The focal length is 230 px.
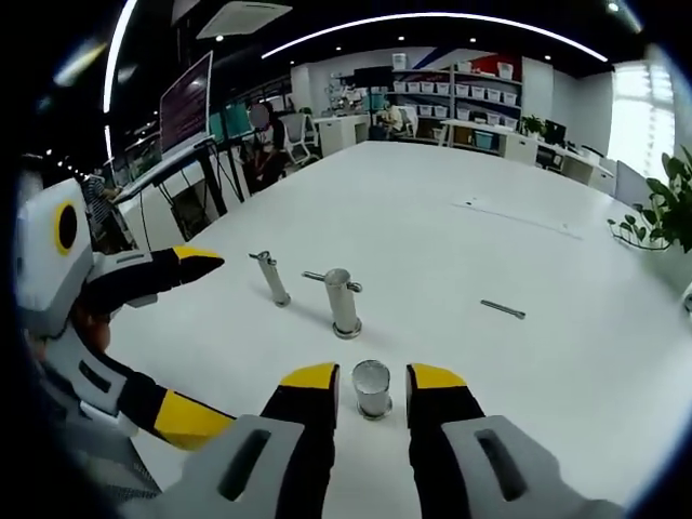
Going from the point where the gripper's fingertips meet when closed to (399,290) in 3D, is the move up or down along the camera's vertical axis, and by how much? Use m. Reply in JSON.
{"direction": "up", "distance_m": 0.035}

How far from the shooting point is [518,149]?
1.87 metres

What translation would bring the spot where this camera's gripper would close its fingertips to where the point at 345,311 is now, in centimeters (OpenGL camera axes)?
(-1.5, 2.4, -5.3)

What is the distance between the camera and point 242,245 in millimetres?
334

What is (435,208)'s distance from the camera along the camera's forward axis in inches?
14.96

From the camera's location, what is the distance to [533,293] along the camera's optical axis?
211mm

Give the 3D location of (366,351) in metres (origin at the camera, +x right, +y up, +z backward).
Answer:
(0.005, -0.074, -0.185)

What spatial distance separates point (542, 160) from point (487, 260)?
3.70 m

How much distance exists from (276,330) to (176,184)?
187.8cm

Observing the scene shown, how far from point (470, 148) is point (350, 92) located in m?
2.58

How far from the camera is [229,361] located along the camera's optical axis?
17.8 cm

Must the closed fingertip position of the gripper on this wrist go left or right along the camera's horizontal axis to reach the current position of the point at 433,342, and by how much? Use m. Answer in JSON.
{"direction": "right", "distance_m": 0.060}

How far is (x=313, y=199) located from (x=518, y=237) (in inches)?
15.17

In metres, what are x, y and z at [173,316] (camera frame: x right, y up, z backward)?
(-0.245, -0.068, -0.222)

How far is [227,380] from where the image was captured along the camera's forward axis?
0.536 feet

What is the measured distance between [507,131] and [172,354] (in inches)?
139.86

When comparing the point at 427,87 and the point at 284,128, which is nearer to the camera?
the point at 284,128

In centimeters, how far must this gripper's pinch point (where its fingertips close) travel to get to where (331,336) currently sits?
8.0

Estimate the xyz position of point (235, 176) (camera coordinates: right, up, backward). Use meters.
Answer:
(-0.985, 0.695, -1.525)

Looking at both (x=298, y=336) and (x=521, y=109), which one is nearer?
(x=298, y=336)

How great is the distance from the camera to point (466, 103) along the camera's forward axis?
3479 millimetres

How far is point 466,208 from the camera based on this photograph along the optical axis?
1.240 ft

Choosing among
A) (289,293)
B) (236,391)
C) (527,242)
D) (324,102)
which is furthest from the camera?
(324,102)

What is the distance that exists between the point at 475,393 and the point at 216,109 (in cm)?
203.4

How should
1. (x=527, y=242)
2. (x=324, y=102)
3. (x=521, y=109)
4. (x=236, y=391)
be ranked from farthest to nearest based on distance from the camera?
(x=324, y=102) → (x=521, y=109) → (x=527, y=242) → (x=236, y=391)

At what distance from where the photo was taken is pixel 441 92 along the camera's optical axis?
357.4 centimetres

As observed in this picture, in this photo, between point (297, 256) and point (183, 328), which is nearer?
point (183, 328)
